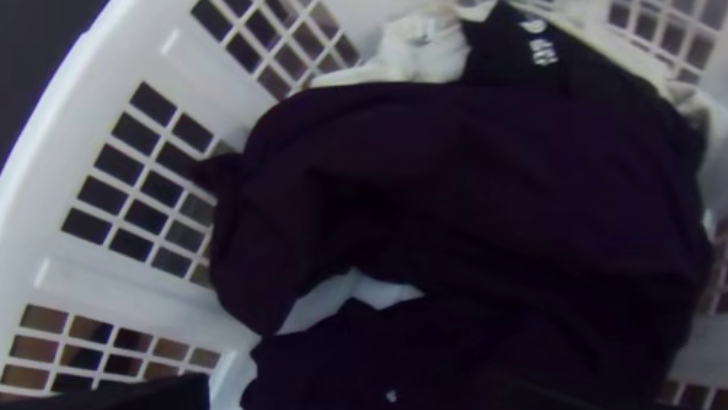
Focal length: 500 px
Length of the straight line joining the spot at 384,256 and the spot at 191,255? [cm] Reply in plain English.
The estimated distance from the spot at 191,255 to the spot at 384,256 is 14.7 centimeters.
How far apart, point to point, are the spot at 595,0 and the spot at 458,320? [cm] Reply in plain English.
Taking depth into account, the spot at 595,0 and the spot at 458,320 are 24.4 centimeters apart.
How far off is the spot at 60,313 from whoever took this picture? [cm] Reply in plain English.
The picture puts the spot at 60,313 at a depth of 27.0 centimeters.
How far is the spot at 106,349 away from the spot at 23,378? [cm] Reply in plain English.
The distance of the spot at 106,349 from the spot at 23,378 is about 6.7 centimeters.
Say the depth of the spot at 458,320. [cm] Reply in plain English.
The estimated depth of the spot at 458,320 from the camera is 29.3 centimeters.
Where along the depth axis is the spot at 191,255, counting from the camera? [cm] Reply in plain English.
From the viewpoint of this photo, the spot at 191,255 is 35.6 centimeters away.
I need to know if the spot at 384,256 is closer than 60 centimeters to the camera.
Yes.
